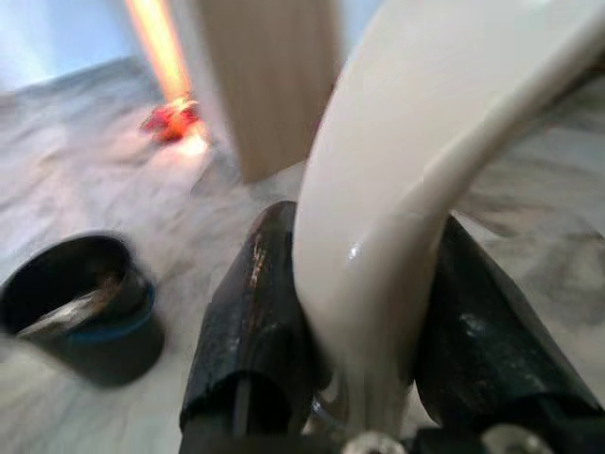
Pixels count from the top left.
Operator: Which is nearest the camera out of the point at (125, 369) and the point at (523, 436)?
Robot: point at (523, 436)
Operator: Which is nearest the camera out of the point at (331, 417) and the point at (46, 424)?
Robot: point at (331, 417)
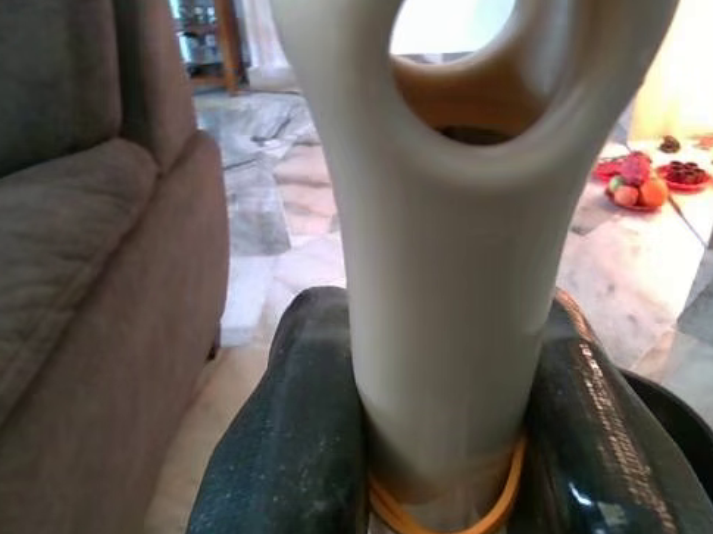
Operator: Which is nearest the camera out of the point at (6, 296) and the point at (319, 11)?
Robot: point at (319, 11)
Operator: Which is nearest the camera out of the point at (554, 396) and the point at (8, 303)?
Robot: point at (554, 396)
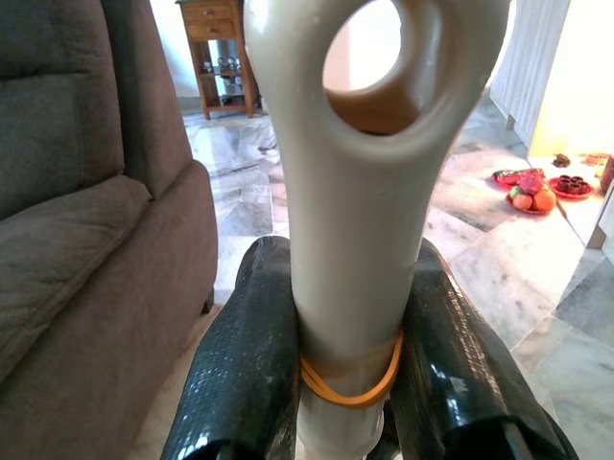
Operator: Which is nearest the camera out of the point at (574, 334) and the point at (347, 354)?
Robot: point at (347, 354)
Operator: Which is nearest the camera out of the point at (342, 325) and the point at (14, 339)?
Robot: point at (342, 325)
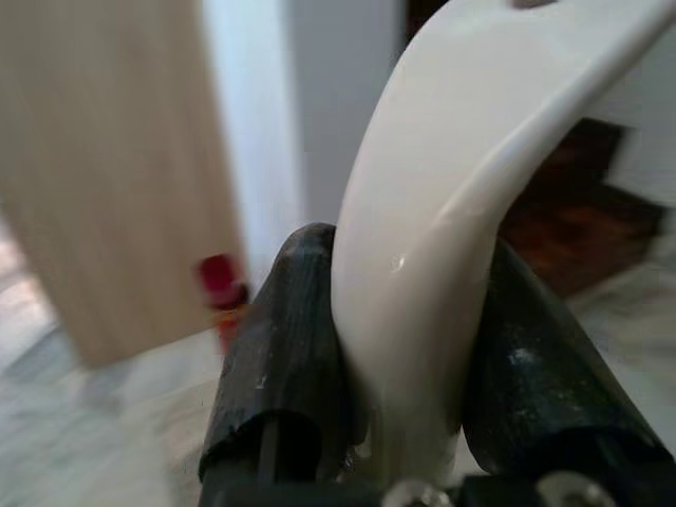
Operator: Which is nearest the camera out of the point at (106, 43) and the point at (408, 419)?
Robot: point at (408, 419)
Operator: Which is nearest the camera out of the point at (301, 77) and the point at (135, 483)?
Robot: point at (301, 77)
